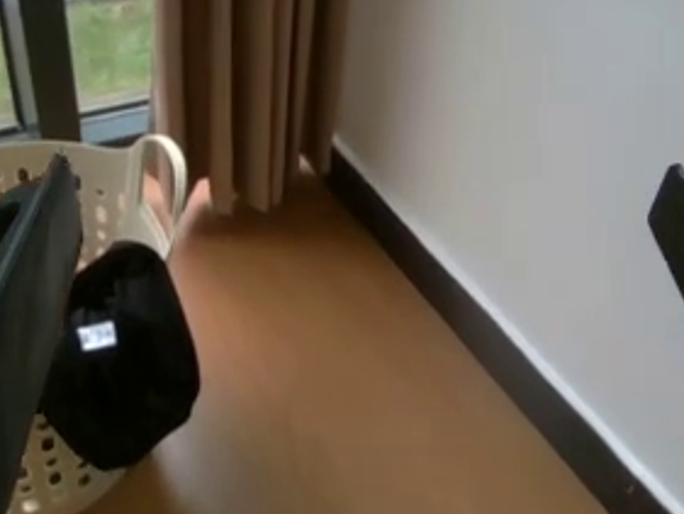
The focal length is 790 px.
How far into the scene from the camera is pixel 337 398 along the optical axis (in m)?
1.00

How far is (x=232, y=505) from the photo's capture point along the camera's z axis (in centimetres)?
88.8

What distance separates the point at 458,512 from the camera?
0.90 m

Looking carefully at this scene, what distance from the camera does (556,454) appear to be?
0.99m

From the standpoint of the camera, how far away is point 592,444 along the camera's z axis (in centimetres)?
96.1

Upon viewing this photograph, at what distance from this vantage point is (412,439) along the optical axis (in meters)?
0.97

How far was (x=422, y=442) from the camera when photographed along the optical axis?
964 millimetres

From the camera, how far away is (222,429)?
950 mm

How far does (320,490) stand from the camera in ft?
2.99

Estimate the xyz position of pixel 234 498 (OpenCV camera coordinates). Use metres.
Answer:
(-0.120, 0.268, 0.892)
